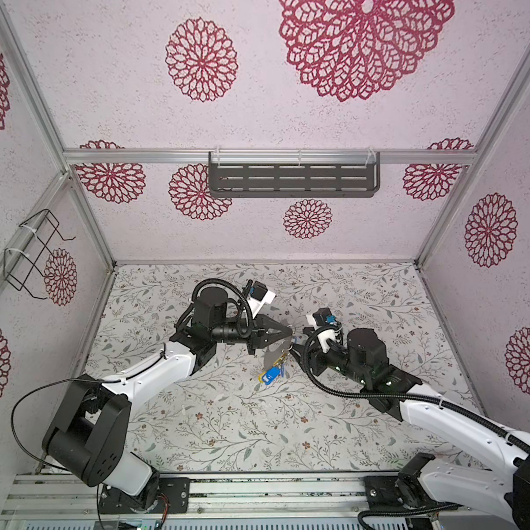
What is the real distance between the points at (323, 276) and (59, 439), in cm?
95.7
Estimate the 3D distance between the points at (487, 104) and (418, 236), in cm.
44.8
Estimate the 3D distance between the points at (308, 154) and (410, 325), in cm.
62.4
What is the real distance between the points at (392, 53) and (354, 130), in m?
0.185
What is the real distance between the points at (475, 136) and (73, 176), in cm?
116.6
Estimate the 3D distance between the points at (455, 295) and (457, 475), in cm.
68.1
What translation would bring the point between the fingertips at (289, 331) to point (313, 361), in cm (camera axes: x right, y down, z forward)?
4.5, 5.9, -4.9
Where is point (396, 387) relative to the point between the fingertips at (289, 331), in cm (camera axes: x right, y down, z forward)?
17.7, 8.4, -15.2
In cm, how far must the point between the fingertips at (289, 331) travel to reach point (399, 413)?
27.3
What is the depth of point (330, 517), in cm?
73.2
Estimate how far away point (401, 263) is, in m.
1.251
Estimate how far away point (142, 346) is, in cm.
101.5
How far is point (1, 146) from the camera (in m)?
0.737
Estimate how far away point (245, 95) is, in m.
0.840
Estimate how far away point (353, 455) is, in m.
0.815
